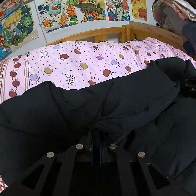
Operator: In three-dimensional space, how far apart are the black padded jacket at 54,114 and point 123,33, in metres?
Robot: 0.902m
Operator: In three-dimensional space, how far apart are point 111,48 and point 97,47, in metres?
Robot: 0.043m
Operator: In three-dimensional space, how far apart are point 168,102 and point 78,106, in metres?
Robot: 0.161m
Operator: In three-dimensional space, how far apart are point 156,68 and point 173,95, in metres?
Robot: 0.089m
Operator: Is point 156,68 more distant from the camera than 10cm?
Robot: yes
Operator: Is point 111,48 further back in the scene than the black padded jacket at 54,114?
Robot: yes
